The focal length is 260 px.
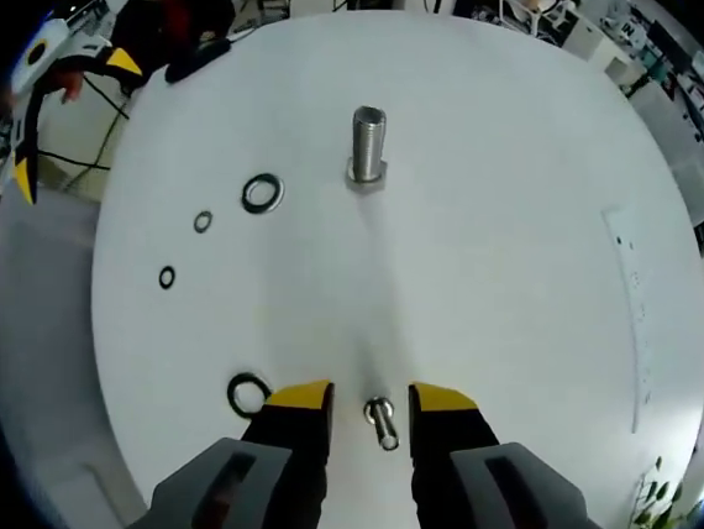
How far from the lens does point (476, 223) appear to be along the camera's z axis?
0.185 m

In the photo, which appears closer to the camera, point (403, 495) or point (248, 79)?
point (403, 495)

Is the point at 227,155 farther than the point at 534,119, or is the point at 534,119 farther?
the point at 534,119

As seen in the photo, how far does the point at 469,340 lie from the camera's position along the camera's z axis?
0.534 feet

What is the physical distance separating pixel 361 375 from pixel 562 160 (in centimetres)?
30.6

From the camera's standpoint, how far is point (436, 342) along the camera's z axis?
163 millimetres

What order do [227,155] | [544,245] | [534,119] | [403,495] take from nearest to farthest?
[403,495], [544,245], [227,155], [534,119]

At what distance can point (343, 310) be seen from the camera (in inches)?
6.65

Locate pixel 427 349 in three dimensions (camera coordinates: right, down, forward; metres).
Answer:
(0.050, 0.056, 0.162)

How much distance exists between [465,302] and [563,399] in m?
0.136

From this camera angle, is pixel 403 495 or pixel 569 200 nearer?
pixel 403 495

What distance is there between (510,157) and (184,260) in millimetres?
303

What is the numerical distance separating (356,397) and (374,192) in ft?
0.476

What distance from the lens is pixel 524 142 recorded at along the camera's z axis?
212 mm

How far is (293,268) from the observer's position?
6.94 inches

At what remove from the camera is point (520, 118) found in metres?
0.223

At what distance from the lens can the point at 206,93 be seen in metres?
0.233

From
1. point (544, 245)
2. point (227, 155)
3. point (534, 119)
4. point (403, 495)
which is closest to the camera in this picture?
point (403, 495)

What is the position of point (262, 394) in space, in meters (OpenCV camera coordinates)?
(-0.061, 0.087, 0.154)

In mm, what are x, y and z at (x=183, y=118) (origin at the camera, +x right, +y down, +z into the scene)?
(-196, -171, 223)

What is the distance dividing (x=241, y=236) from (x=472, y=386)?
0.198m

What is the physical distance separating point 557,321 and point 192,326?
28.9 cm

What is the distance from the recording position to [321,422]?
0.240 feet
